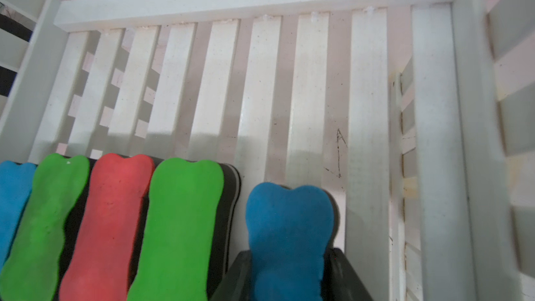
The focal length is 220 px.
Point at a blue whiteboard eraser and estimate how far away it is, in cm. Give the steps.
Pixel: (288, 216)
Endpoints: (251, 259), (324, 259)
Apparent size = 324 − 251 = 73 px
Actual size ≈ 2.9 cm
Depth = focal length × actual size / apparent size = 220 × 2.9 / 73 = 8.7 cm
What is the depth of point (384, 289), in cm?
9.5
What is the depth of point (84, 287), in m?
0.101
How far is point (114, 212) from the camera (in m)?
0.108
